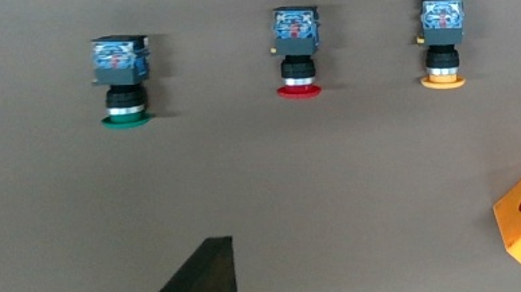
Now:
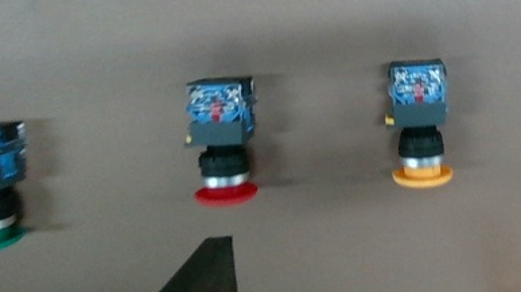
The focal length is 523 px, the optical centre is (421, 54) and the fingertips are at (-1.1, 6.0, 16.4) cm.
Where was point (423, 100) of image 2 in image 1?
[445, 26]
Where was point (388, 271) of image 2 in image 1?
[413, 152]
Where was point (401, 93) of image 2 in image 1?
[430, 20]
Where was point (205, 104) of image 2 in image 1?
[286, 24]
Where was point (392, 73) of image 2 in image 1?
[423, 5]
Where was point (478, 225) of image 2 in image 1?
[482, 120]
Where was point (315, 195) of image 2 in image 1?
[362, 95]
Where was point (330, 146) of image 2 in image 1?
[374, 59]
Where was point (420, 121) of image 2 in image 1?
[443, 41]
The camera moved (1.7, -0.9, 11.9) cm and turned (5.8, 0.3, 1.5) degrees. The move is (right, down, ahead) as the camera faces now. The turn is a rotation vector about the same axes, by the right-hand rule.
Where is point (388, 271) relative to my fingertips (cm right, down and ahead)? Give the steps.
Match in image 1: (413, 152)
Lens distortion: small
Corrected for the turn = (413, 152) rotated by (-5.8, -0.3, -1.5) degrees = (413, 208)
Parallax in y = 208 - 271 = -63 px
Pixels from centre = 208 - 54 = 154 px
Depth = (focal length * move down - pixels from centre * move ahead) / parallax = (523 * (-0.9) - 154 * 11.9) / (-63) = (-470.7 - 1832.6) / (-63) = -2303.3 / (-63) = 36.6 cm
Right of the camera = (x - centre x) * depth / focal length = (388 - 421) * 36.6 / 523 = -2.3 cm
Down from the camera = (y - centre y) * depth / focal length = (271 - 54) * 36.6 / 523 = 15.2 cm
From the fingertips = (right, down, depth) - fingertips = (-2.3, 15.2, 36.6) - (-1.1, 6.0, 16.4) = (-1.2, 9.2, 20.2) cm
If I closed now, would that point be between the fingertips? no
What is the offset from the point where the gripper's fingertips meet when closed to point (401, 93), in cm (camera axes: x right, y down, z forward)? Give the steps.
Match in image 1: (430, 20)
Lens distortion: small
Corrected for the turn = (430, 20) rotated by (-5.8, -0.3, -1.5) degrees = (427, 73)
Parallax in x = 427 - 401 = 26 px
Pixels from centre = 427 - 421 = 6 px
Depth = (focal length * move right - pixels from centre * move ahead) / parallax = (523 * 1.7 - 6 * 11.9) / 26 = (889.1 - 71.4) / 26 = 817.7 / 26 = 31.5 cm
Right of the camera = (x - centre x) * depth / focal length = (401 - 421) * 31.5 / 523 = -1.2 cm
Down from the camera = (y - centre y) * depth / focal length = (93 - 54) * 31.5 / 523 = 2.3 cm
From the fingertips = (right, down, depth) - fingertips = (-1.2, 2.3, 31.5) - (-1.1, 6.0, 16.4) = (-0.1, -3.7, 15.1) cm
If I closed now, would that point be between the fingertips? no
